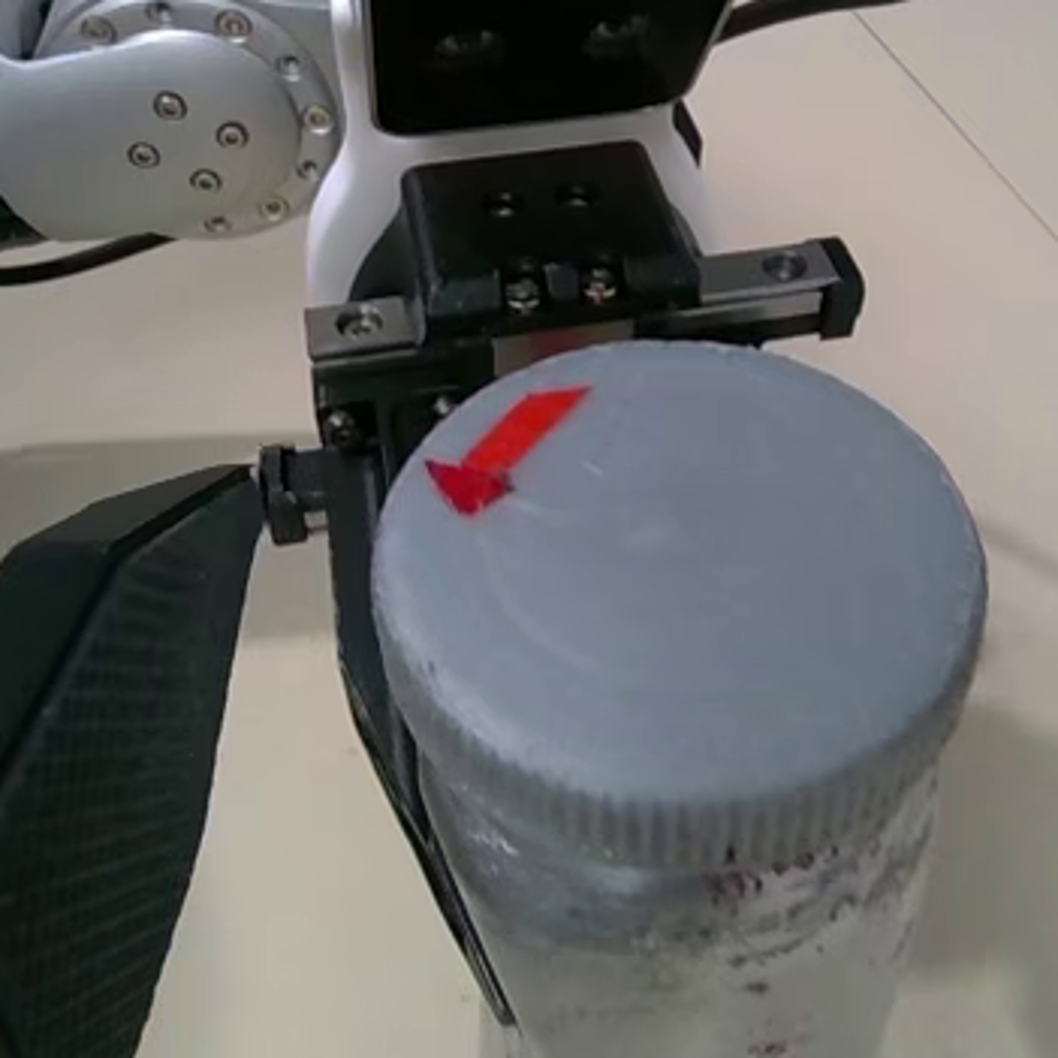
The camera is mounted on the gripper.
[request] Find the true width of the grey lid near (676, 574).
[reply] 4.6 centimetres
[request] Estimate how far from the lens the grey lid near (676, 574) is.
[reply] Looks like 8.8 centimetres.
